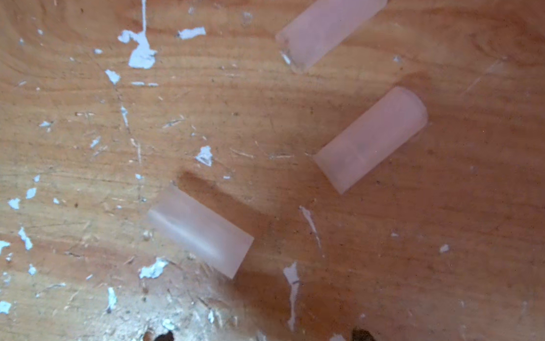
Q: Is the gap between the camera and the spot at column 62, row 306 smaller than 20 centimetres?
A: Yep.
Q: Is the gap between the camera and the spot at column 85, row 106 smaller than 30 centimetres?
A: Yep.
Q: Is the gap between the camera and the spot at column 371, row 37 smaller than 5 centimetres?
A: Nope.
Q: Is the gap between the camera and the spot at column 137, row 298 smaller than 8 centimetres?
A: Nope.
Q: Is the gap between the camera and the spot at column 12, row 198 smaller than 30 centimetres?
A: Yep.
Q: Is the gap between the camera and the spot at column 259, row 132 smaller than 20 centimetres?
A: Yep.
